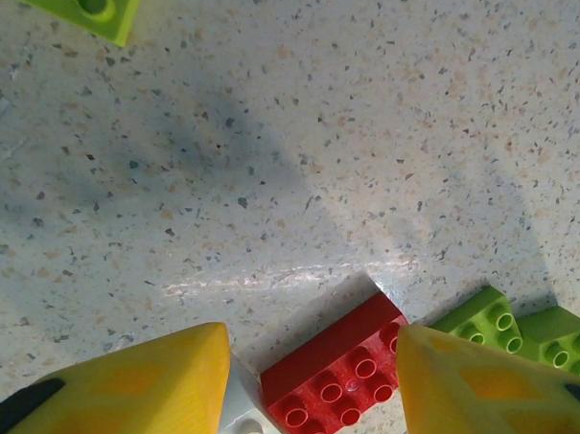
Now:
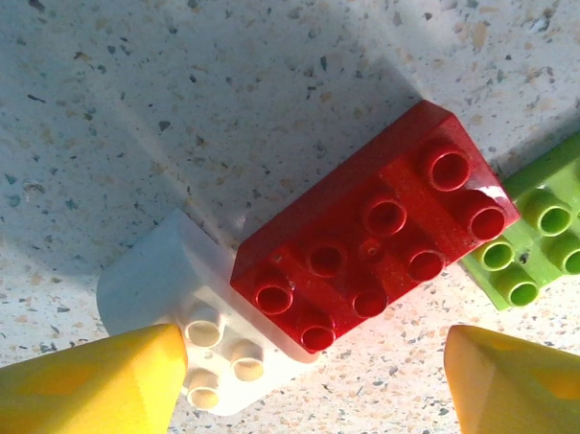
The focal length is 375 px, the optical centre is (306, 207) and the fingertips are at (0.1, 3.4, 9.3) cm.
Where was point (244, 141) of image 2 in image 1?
[277, 311]
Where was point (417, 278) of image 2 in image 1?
[378, 400]
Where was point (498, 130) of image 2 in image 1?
[418, 307]
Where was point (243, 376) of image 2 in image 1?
out of view
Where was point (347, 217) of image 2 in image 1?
[346, 368]
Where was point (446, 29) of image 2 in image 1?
[395, 257]
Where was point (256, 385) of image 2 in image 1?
out of view
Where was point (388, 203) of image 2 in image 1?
[368, 361]
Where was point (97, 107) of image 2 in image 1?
[189, 290]
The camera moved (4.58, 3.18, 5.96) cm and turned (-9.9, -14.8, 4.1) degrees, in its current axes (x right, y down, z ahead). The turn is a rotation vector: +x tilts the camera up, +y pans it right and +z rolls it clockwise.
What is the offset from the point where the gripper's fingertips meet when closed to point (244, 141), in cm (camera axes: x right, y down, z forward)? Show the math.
Match in image 1: (277, 311)
Lens distortion: small
Without the rotation = (277, 311) rotated by (9.9, 14.8, -4.1) degrees = (379, 243)
Parallax in x = 379 - 244 = 135 px
Pixels from centre = 379 - 306 = 73 px
Depth = (focal length × move right - pixels from centre × move ahead) / parallax = (375 × 4.58 - 73 × 5.96) / 135 = (1717.5 - 435.08) / 135 = 1282.42 / 135 = 9.5 cm
Right of the camera = (x - centre x) × depth / focal length = (244 - 306) × 9.5 / 375 = -1.6 cm
Down from the camera = (y - centre y) × depth / focal length = (141 - 207) × 9.5 / 375 = -1.7 cm
From the fingertips = (right, down, depth) - fingertips = (-1.6, -1.7, 9.5) - (0.1, 3.4, 9.3) = (-1.7, -5.1, 0.2) cm
Between the fingers? no
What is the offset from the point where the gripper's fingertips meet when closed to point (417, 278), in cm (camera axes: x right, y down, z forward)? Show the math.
Match in image 1: (378, 400)
Lens distortion: small
Without the rotation = (378, 400) rotated by (9.9, 14.8, -4.1) degrees = (489, 328)
Parallax in x = 489 - 417 = 72 px
Pixels from centre = 489 - 306 = 183 px
Depth = (focal length × move right - pixels from centre × move ahead) / parallax = (375 × 4.58 - 183 × 5.96) / 72 = (1717.5 - 1090.68) / 72 = 626.82 / 72 = 8.7 cm
Right of the camera = (x - centre x) × depth / focal length = (417 - 306) × 8.7 / 375 = 2.6 cm
Down from the camera = (y - centre y) × depth / focal length = (278 - 207) × 8.7 / 375 = 1.6 cm
From the fingertips = (right, down, depth) - fingertips = (2.6, 1.6, 8.7) - (0.1, 3.4, 9.3) = (2.5, -1.8, -0.6) cm
Between the fingers? maybe
